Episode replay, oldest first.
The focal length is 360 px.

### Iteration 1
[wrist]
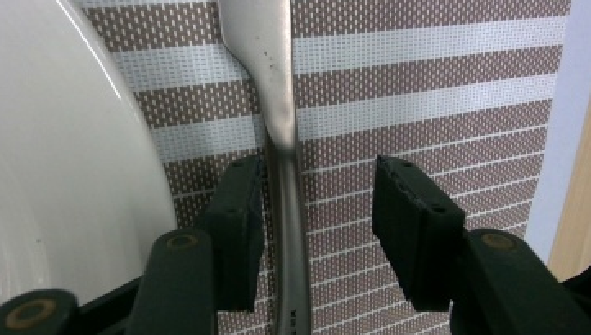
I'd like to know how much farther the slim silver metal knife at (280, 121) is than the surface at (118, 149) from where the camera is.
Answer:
~4.1 cm
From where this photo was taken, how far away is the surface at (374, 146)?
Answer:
~13.4 cm
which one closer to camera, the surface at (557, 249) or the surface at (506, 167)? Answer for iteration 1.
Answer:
The surface at (506, 167)

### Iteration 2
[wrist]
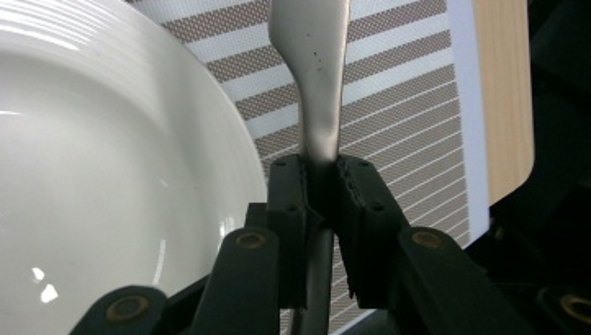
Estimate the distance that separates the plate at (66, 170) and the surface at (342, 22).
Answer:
~13.9 cm
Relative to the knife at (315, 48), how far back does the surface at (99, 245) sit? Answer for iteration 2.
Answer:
~8.5 cm
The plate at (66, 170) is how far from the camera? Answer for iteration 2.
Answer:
~15.4 cm
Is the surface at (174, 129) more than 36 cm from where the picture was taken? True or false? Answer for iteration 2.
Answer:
False
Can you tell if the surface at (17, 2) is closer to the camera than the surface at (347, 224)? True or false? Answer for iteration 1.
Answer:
True
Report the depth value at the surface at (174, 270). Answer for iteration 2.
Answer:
~18.2 cm
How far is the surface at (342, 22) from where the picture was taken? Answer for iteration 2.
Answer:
~7.9 cm
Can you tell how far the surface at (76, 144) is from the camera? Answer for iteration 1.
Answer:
~7.1 cm
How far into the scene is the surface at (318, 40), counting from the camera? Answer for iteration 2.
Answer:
~8.0 cm
